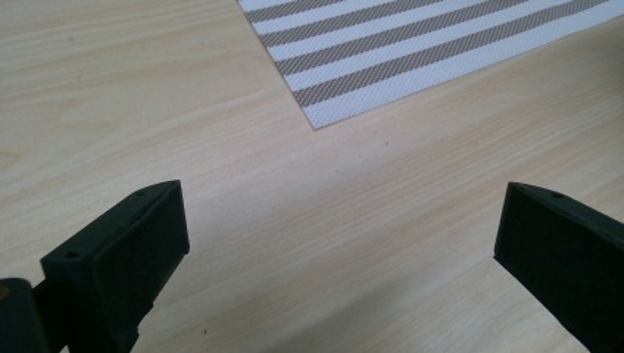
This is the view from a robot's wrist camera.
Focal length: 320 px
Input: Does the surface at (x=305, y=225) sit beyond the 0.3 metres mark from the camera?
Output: no
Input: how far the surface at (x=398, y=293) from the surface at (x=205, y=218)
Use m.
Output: Estimated: 0.085 metres.
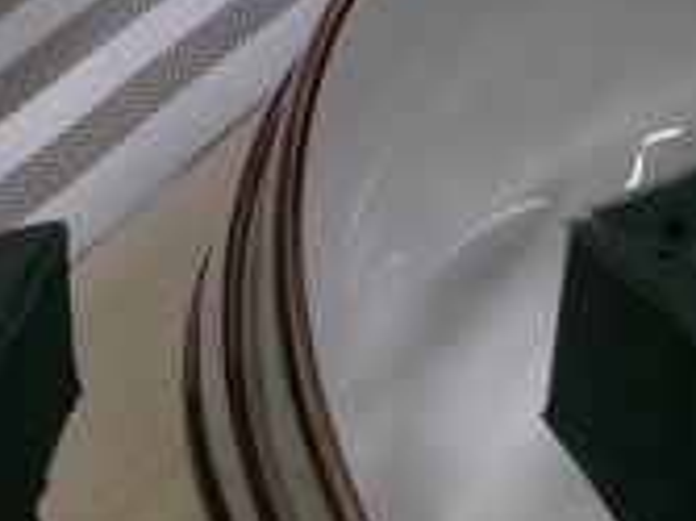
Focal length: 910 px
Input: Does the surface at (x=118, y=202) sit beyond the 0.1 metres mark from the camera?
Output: yes
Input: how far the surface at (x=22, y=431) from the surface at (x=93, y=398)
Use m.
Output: Estimated: 0.107 metres.
